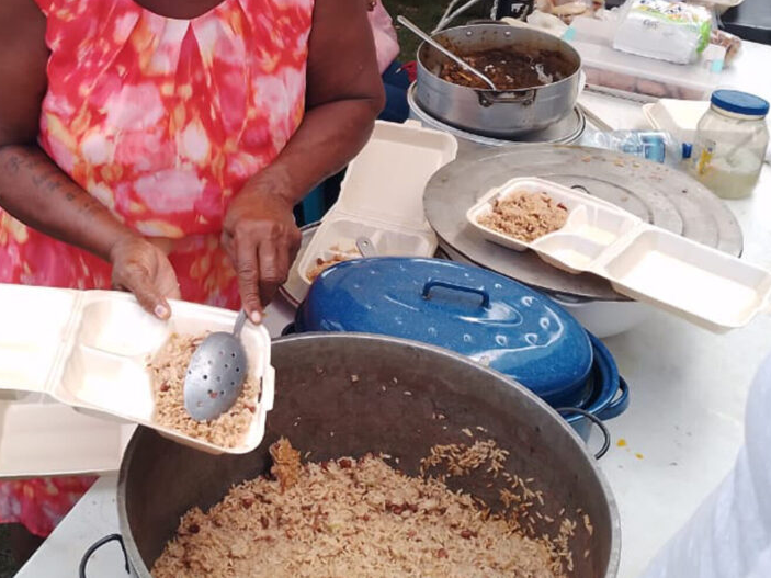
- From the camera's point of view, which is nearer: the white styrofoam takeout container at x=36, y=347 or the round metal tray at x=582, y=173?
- the white styrofoam takeout container
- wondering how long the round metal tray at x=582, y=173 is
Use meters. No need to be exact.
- 0.4m
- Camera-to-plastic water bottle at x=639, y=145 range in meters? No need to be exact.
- 1.9m
